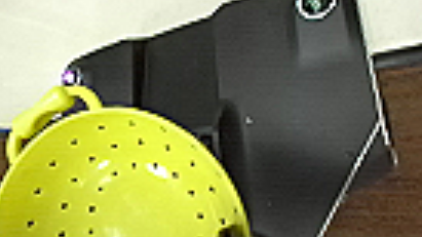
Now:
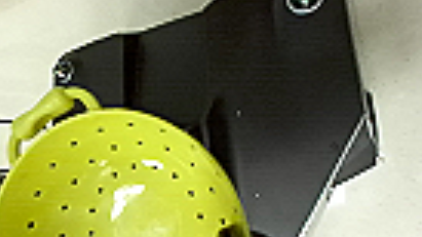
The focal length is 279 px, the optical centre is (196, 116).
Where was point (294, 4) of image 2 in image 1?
[305, 9]
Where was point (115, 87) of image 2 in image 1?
[124, 93]
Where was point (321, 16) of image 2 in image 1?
[334, 20]
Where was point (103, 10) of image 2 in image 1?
[111, 17]
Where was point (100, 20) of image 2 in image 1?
[108, 26]
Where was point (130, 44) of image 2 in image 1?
[139, 50]
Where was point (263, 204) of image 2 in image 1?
[275, 213]
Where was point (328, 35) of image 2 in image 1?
[340, 40]
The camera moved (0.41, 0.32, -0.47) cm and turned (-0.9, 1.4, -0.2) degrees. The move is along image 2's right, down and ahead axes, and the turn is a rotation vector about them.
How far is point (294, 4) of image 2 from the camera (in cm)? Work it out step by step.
Same point in image 1: (305, 9)
Lens distortion: small
With the camera's turn undone = (305, 9) rotated by (0.9, -1.4, 0.2) degrees = (298, 5)
Disparity in x = 298 - 294 = 4 px, too small to triangulate
Estimated depth: about 42.8 cm
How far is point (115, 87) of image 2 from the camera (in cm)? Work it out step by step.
Same point in image 1: (124, 93)
Lens distortion: small
With the camera's turn undone = (124, 93) rotated by (0.9, -1.4, 0.2) degrees = (117, 88)
Disparity in x = 117 - 115 = 2 px, too small to triangulate
Estimated depth: about 58.9 cm
